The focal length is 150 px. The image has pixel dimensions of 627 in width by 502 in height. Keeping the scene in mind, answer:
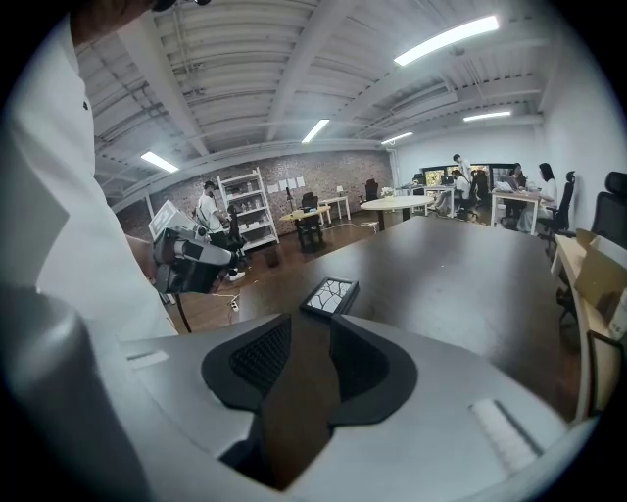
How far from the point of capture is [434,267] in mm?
382

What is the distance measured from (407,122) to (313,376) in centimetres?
561.9

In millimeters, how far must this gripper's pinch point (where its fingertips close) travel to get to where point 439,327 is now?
292

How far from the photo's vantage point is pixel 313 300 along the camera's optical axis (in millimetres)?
382

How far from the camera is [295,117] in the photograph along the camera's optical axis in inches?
105.75

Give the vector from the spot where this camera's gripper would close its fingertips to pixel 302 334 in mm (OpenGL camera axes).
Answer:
(-19, -135, -188)

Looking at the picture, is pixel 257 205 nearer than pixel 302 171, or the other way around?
pixel 257 205

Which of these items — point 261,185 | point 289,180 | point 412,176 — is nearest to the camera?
point 261,185

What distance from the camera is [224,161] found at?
126.78 inches

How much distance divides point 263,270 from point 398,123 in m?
5.332

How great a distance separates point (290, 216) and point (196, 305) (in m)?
2.137

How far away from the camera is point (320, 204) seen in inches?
163.81

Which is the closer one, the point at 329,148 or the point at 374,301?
the point at 374,301

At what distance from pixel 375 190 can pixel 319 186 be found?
1790 millimetres

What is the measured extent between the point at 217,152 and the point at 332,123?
2.990 m

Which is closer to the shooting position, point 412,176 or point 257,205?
point 257,205

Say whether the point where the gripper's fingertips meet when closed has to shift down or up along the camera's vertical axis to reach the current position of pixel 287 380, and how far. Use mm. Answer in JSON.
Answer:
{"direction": "down", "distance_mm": 177}

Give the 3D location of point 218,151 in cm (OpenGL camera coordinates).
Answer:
(-254.8, 258.1, -315.4)

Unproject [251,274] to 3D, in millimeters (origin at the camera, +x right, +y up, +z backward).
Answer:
(-1089, -449, -2432)

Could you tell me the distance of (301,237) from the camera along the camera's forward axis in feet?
9.932

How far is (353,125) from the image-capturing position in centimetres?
326.9

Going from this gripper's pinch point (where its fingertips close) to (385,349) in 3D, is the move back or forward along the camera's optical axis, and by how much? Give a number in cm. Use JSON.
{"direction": "back", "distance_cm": 4.8}

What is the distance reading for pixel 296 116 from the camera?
105.10 inches

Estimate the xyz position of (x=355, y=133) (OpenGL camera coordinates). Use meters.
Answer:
(1.278, 3.581, -3.900)

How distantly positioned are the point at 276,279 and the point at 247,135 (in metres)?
4.019

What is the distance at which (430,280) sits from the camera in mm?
340

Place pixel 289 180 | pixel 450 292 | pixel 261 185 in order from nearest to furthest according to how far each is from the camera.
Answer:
1. pixel 450 292
2. pixel 261 185
3. pixel 289 180
